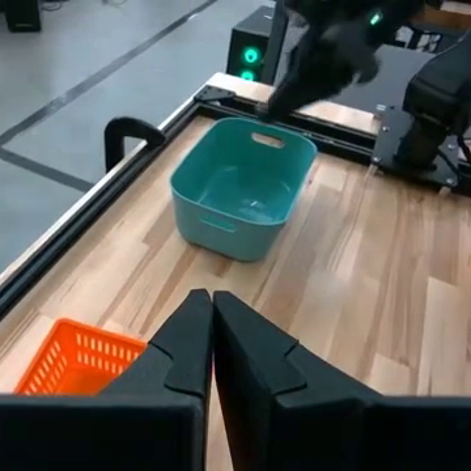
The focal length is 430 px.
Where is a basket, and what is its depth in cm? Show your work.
Location: (240, 175)
Edges: (183, 160), (290, 209)
Apparent size = √((290 − 183)² + (209 − 160)²) = 118 px
Real size ≈ 16.2 cm
Depth = focal length × real size / apparent size = 430 × 16.2 / 118 = 59.0 cm
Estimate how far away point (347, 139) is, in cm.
73.0
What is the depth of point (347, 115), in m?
0.783
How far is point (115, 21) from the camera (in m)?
3.599
